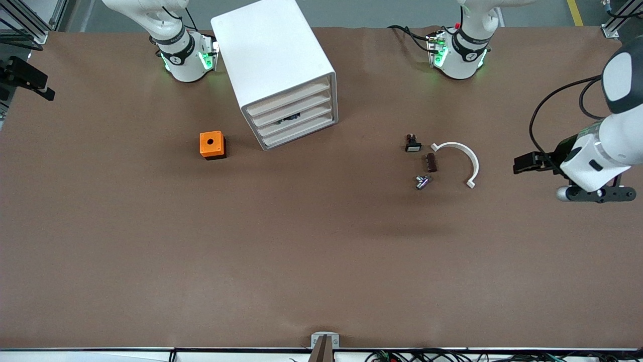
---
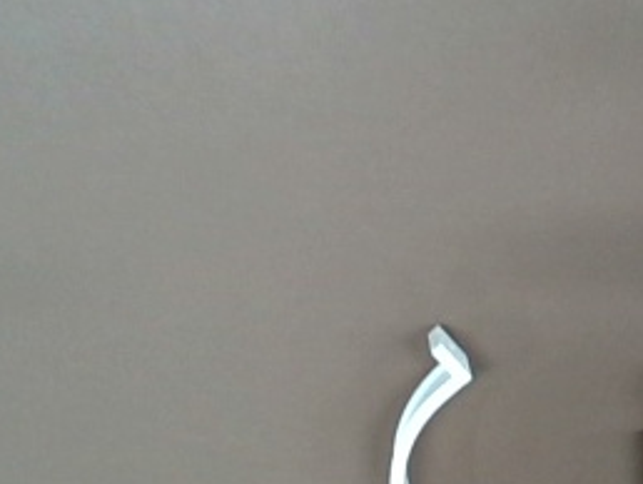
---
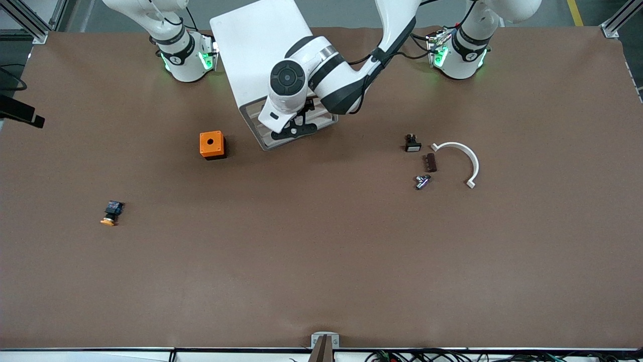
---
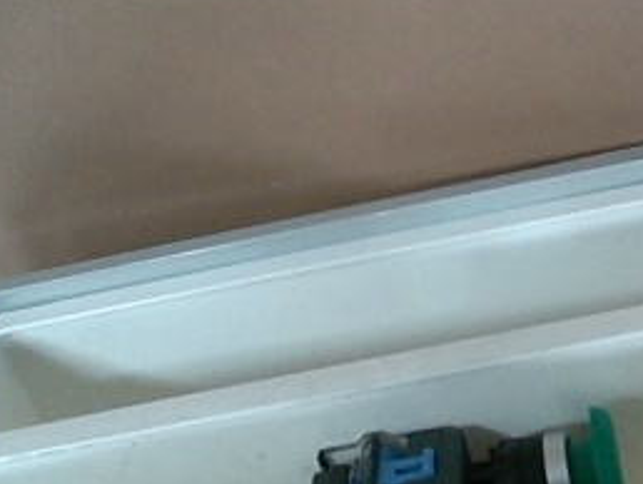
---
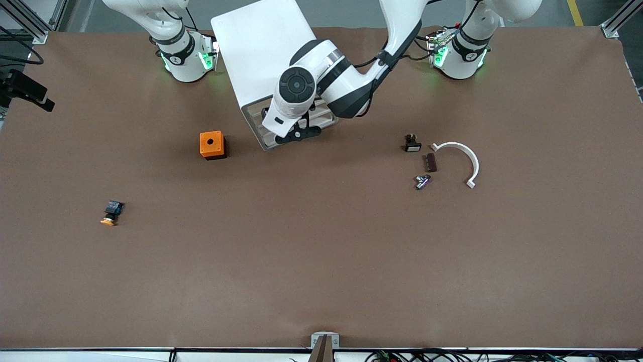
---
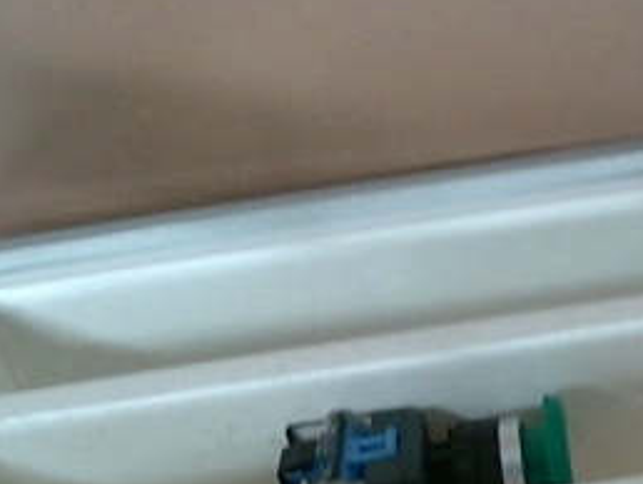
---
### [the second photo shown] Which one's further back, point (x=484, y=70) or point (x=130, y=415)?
point (x=130, y=415)

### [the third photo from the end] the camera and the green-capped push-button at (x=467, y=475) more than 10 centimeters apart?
yes

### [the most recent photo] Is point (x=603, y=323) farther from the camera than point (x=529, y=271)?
no

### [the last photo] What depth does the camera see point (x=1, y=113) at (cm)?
33.4 centimeters

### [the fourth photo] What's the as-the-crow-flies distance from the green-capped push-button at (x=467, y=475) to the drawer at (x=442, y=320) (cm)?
8.1 centimeters

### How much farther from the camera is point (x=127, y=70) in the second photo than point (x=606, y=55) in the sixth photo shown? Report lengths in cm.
18.3 centimeters

